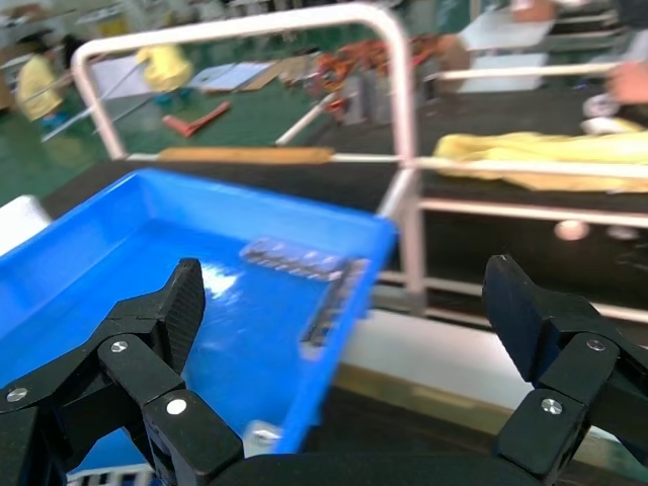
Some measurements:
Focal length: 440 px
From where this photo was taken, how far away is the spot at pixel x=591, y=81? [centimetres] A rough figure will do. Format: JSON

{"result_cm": 152}

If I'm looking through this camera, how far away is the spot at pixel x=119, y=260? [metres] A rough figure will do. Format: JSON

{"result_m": 0.54}

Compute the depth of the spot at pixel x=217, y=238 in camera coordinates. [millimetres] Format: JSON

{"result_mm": 569}

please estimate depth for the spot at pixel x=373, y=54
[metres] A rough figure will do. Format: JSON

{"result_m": 1.50}

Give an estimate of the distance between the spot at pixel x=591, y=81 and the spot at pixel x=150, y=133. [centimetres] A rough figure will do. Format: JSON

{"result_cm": 438}

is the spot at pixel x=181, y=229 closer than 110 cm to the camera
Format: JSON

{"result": true}

